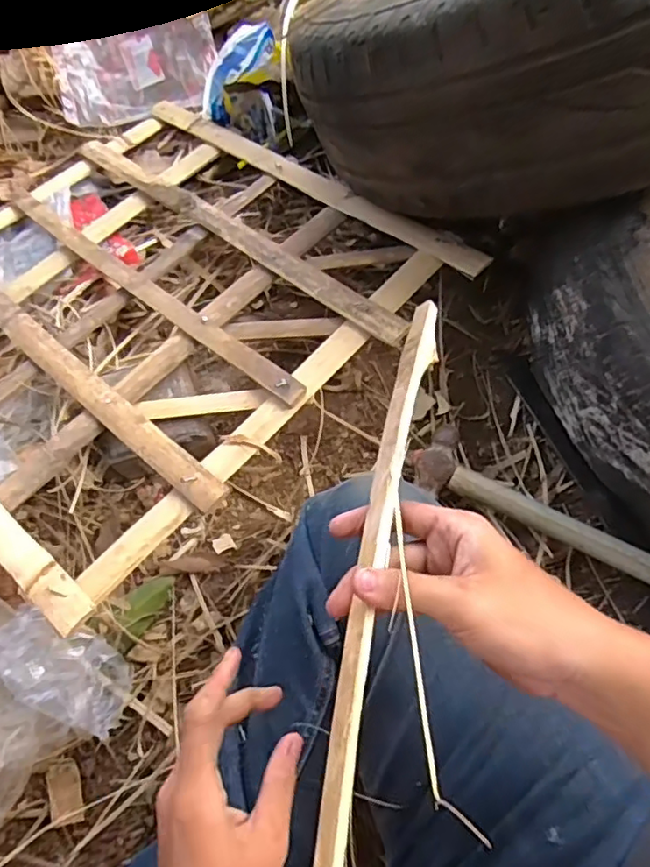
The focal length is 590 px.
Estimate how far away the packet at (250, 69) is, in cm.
73.5
